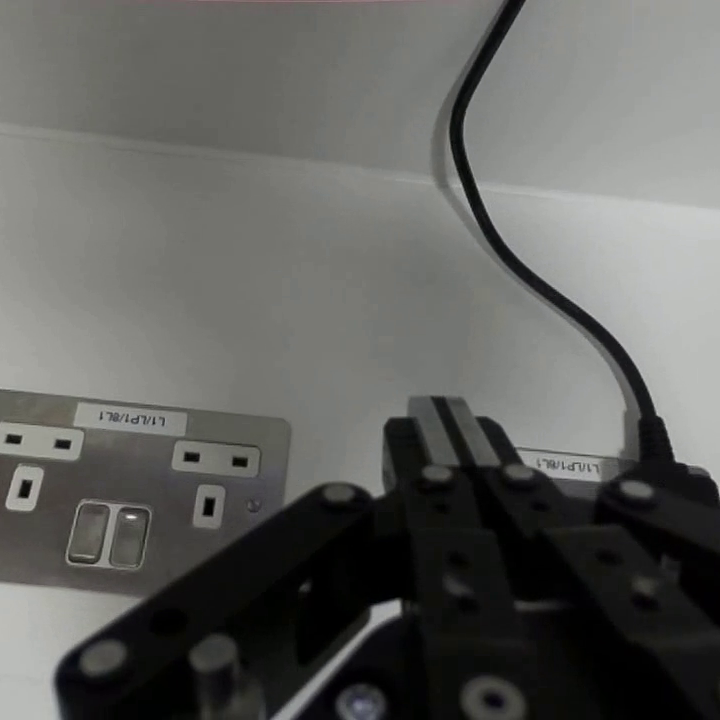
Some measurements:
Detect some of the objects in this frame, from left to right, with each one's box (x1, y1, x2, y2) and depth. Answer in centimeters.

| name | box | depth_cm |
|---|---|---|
| black power cable | [449, 0, 673, 462] | 32.5 |
| grey panel | [516, 447, 708, 499] | 32.4 |

